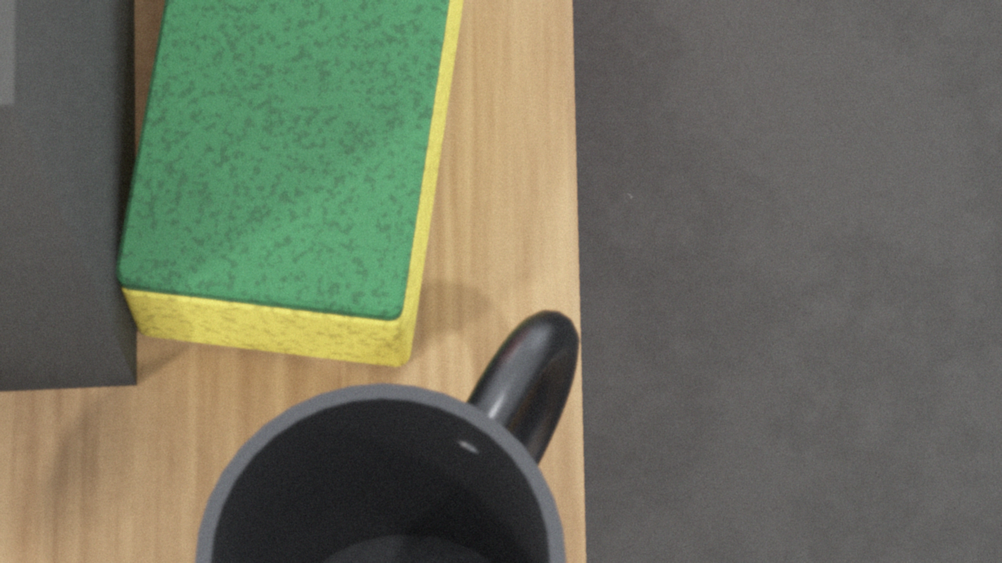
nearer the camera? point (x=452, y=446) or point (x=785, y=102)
point (x=452, y=446)
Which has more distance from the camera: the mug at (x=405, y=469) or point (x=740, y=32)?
point (x=740, y=32)
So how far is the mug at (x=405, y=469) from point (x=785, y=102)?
960 mm
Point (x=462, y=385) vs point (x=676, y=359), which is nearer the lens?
point (x=462, y=385)
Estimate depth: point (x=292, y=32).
684 mm
